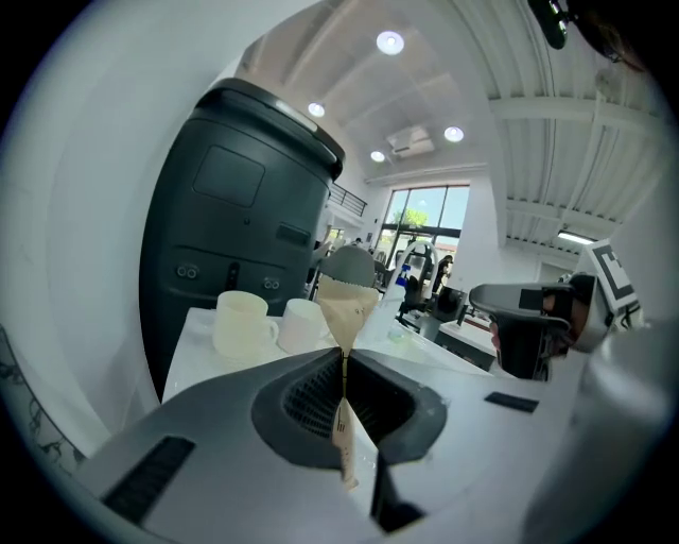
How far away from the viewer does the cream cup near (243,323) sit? 0.21m
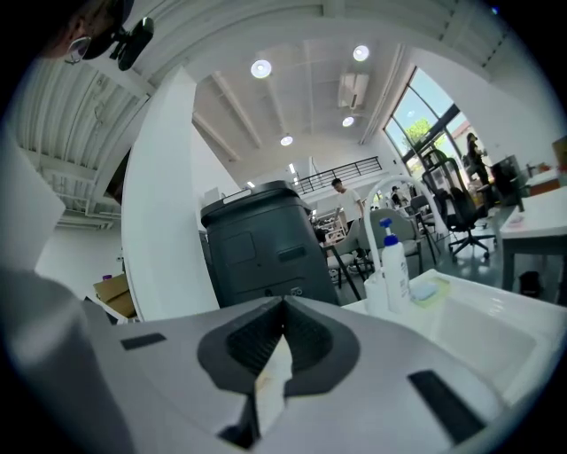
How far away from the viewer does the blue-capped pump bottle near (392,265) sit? 0.27m
